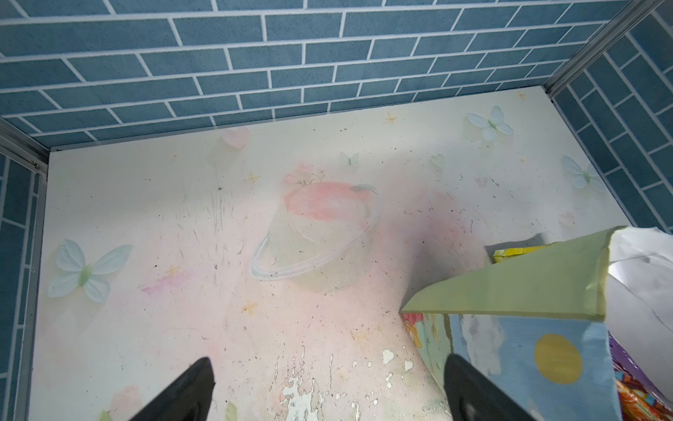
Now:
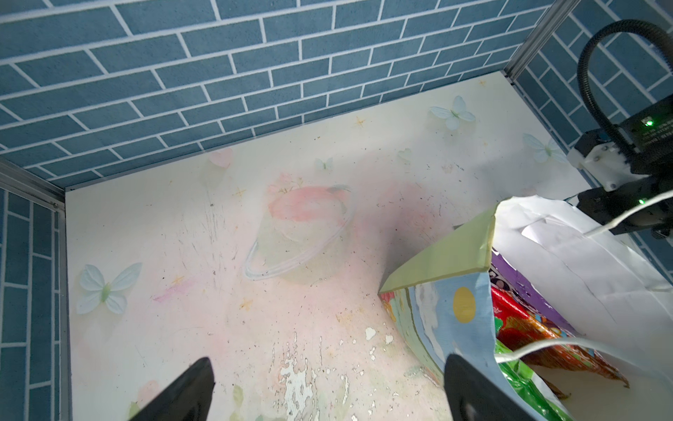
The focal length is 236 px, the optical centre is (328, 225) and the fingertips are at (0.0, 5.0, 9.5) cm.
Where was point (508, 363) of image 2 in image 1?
out of view
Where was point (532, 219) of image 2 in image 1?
[628, 255]
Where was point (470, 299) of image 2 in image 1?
[572, 354]
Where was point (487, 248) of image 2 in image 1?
[598, 289]
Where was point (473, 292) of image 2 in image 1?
[578, 345]
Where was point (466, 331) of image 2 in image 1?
[560, 394]
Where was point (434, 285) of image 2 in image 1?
[499, 321]
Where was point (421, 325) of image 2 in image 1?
[468, 364]
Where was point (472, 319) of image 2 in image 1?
[575, 382]
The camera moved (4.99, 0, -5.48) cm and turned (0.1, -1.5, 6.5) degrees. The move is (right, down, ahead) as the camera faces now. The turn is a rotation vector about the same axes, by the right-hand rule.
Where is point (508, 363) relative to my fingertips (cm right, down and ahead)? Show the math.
Same point in image 1: out of view, so can't triangulate
Depth by eye ≈ 22.9 cm
Right of the camera ≈ 17.6 cm
Down from the camera ≈ 12.5 cm
From the fingertips = (right, down, depth) - fingertips = (17.6, 12.5, 22.9) - (0.0, 5.0, 9.5) = (17.6, 7.5, 13.4) cm
If I closed now, would that point be between the fingertips? no
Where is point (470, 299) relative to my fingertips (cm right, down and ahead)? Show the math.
Same point in image 1: (572, 354)
Lens distortion: small
With the camera's turn undone = (572, 354) rotated by (-0.1, 1.5, -6.5) degrees = (599, 329)
Disparity in x = 599 - 470 = 129 px
Pixels from centre = 599 - 328 = 271 px
Depth = (focal length × move right - pixels from centre × move ahead) / disparity = (236 × 4.99 - 271 × (-5.48)) / 129 = (1177.64 - (-1485.08)) / 129 = 2662.72 / 129 = 20.6 cm
Right of the camera ≈ 12.4 cm
Down from the camera ≈ 6.1 cm
From the fingertips = (right, down, depth) - fingertips = (12.4, 6.1, 20.6) - (0.0, 5.0, 9.5) = (12.4, 1.1, 11.1) cm
If I closed now, would that point be between the fingertips? no
